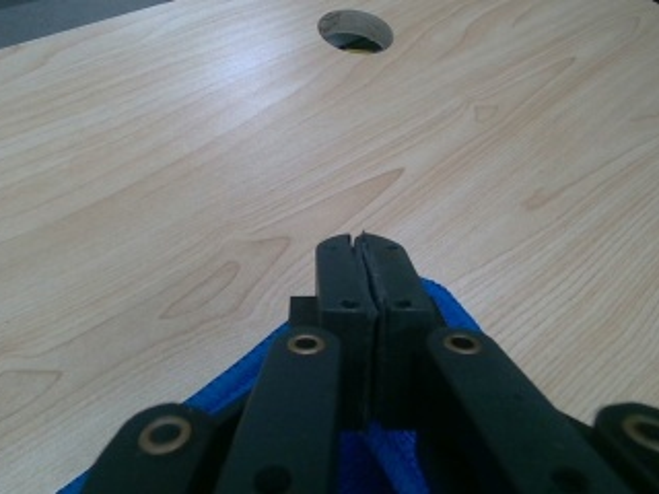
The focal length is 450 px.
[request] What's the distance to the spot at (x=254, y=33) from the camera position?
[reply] The distance between the lens and the spot at (x=254, y=33) is 10.7 inches.
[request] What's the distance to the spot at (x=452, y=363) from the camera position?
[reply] The distance between the lens and the spot at (x=452, y=363) is 2.7 inches.
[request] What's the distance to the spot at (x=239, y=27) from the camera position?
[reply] The distance between the lens and the spot at (x=239, y=27) is 10.7 inches.
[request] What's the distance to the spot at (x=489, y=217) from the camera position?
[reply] The distance between the lens and the spot at (x=489, y=217) is 8.6 inches.
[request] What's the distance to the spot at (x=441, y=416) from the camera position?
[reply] The distance between the lens and the spot at (x=441, y=416) is 2.7 inches.
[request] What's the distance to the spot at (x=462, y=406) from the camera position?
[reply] The distance between the lens and the spot at (x=462, y=406) is 2.4 inches.
